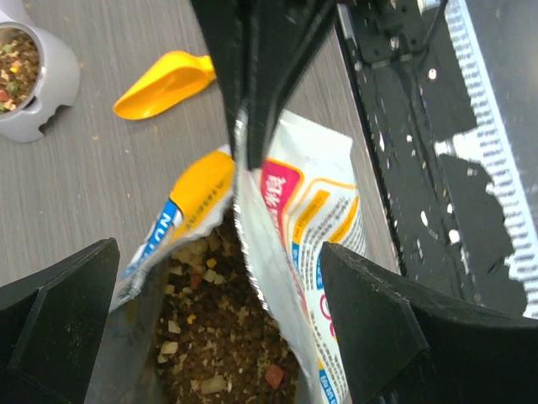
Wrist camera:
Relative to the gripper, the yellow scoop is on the left.
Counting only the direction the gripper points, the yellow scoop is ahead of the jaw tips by 12 inches.
